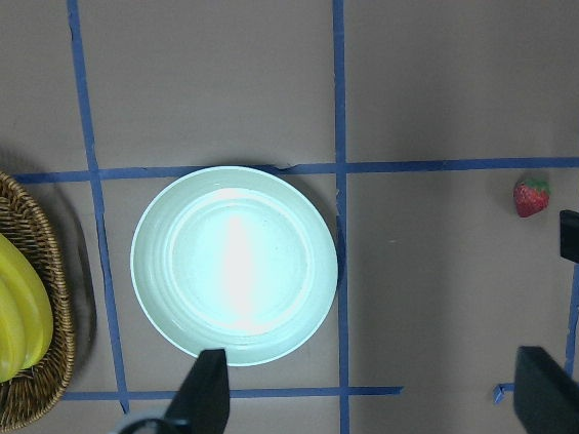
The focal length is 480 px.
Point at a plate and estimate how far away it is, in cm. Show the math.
Position in the image: (233, 257)
Endpoints: (134, 240), (335, 290)
Size in the image = sqrt((335 - 134)^2 + (290 - 240)^2) = 207 px
Physical size: about 19.7 cm
Distance = focal length * physical size / size in the image = 480 * 19.7 / 207 = 45.7 cm
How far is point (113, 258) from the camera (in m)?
0.479
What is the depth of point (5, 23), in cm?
43.1
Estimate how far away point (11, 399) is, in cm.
49.4
